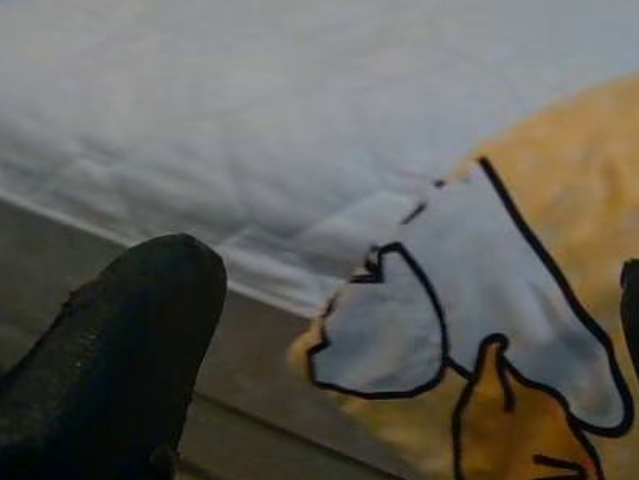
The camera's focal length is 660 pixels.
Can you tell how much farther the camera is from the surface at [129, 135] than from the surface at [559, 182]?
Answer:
183 mm, approximately.
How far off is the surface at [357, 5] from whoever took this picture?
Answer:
The surface at [357, 5] sits about 581 mm away.
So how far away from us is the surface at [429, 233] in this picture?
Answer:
About 380 mm.
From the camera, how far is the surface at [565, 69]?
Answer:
The depth is 437 mm.
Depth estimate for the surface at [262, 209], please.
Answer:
I'd estimate 457 mm.
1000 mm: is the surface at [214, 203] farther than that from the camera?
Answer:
No
